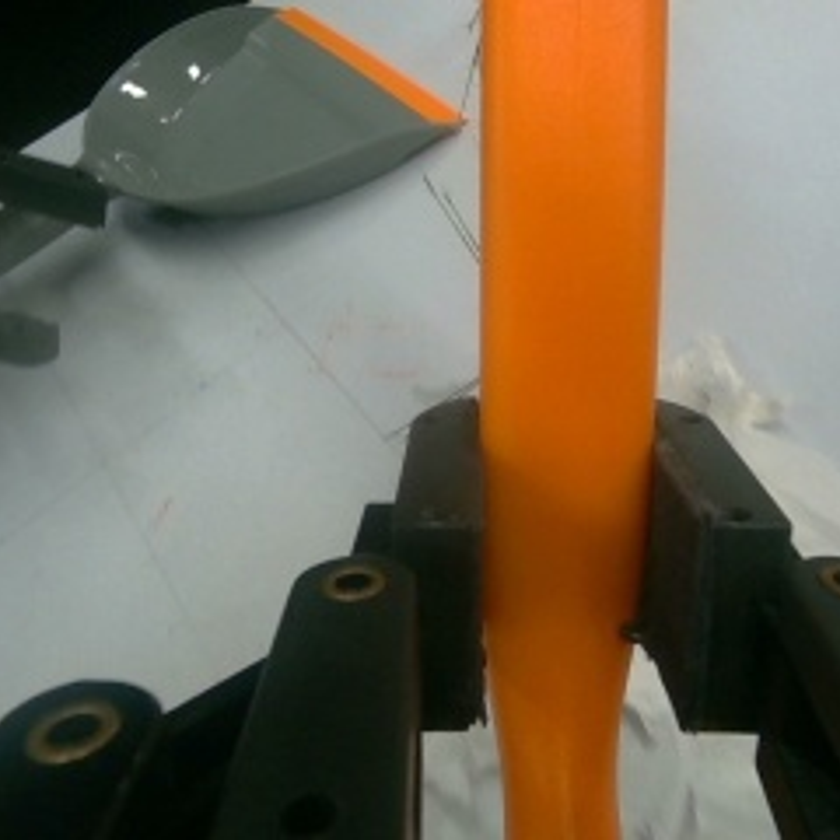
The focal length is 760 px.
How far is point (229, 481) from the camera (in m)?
0.28
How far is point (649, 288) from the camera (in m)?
0.09
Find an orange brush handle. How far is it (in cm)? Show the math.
Location: (575, 50)
Edge pixels: (484, 420), (652, 420)
Span in pixels = 652 - 484 = 168 px
Real span ≈ 2.0 cm
Distance from the camera = focal length × real span / span in pixels = 760 × 2.0 / 168 = 9.0 cm
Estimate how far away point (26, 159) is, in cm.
28.4
